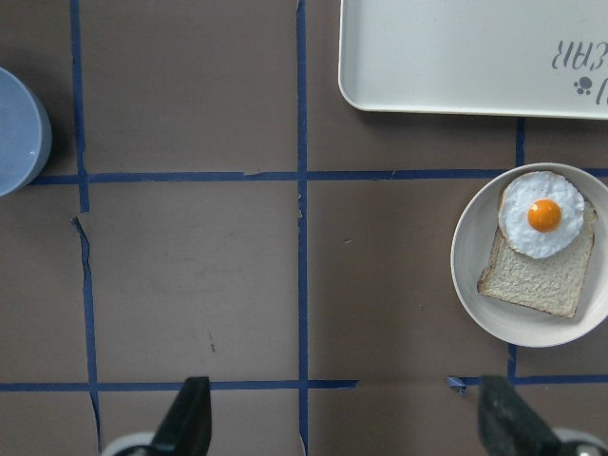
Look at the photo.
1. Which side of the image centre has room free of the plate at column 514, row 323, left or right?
Left.
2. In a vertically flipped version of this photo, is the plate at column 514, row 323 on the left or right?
Right.
